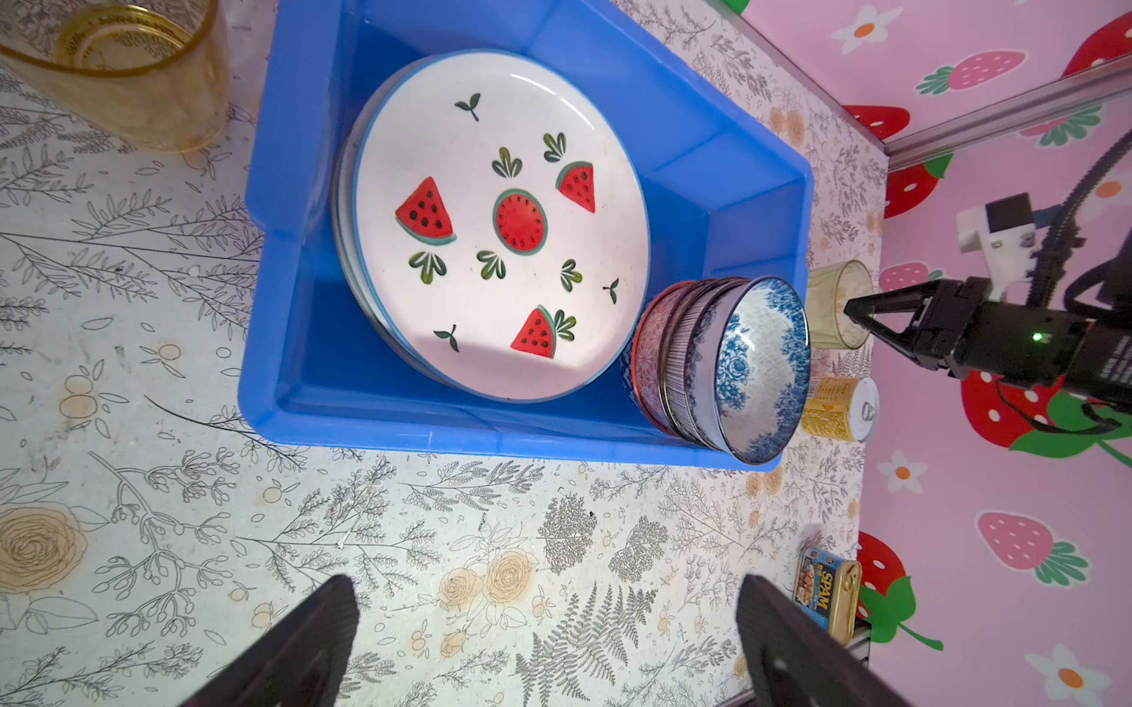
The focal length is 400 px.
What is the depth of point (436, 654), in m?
0.291
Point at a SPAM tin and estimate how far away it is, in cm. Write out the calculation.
Pixel: (827, 587)
Endpoints: (795, 591), (857, 600)
Size in the image = sqrt((857 - 795)^2 + (600 - 591)^2) = 63 px
Real size ≈ 7.8 cm
Distance from the camera = focal length * real size / size in the image = 400 * 7.8 / 63 = 49.5 cm
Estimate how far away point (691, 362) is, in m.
0.250
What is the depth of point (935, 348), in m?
0.342
